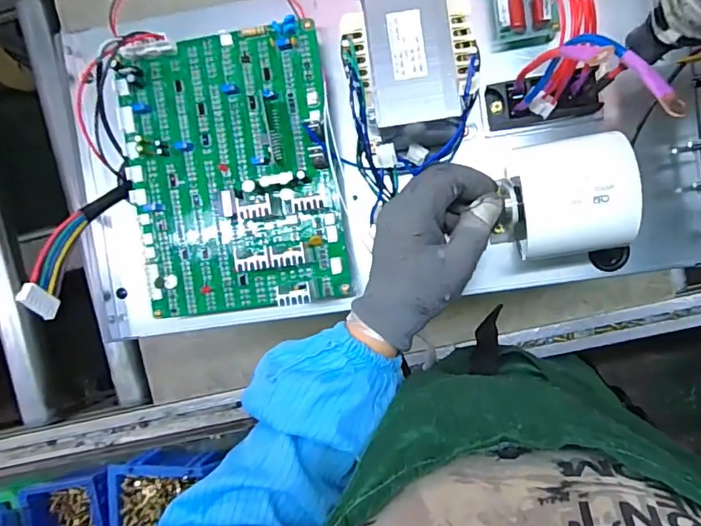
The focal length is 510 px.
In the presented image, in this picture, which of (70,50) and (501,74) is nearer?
(501,74)

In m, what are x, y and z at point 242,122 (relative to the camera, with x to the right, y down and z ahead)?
(-0.081, -0.107, 0.403)

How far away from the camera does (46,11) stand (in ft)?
2.46

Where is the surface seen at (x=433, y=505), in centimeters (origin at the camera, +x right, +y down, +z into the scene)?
(3.9, 11.3, 22.9)

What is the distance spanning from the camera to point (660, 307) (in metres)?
0.59

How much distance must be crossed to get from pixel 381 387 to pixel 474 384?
0.214ft

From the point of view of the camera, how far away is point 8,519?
2.018ft

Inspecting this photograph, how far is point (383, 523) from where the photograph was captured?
23.0 cm

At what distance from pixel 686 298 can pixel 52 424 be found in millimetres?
876

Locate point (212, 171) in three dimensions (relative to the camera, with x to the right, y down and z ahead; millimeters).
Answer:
(-105, -71, 409)

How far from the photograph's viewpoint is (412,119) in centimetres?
31.8

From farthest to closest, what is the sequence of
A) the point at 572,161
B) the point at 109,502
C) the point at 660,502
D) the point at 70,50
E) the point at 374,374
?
1. the point at 109,502
2. the point at 70,50
3. the point at 374,374
4. the point at 572,161
5. the point at 660,502

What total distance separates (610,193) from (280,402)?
250mm

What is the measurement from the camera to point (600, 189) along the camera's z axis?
300 millimetres

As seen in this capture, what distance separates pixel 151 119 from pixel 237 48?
0.09 meters

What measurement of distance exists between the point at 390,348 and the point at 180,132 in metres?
0.23

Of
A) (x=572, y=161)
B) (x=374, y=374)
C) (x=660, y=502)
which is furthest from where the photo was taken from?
(x=374, y=374)

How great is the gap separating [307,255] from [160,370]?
39.2 centimetres

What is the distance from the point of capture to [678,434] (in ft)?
3.95

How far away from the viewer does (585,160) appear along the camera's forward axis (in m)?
0.31

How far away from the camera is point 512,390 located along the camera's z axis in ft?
1.10

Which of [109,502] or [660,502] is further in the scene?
[109,502]

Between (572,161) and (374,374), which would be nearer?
(572,161)
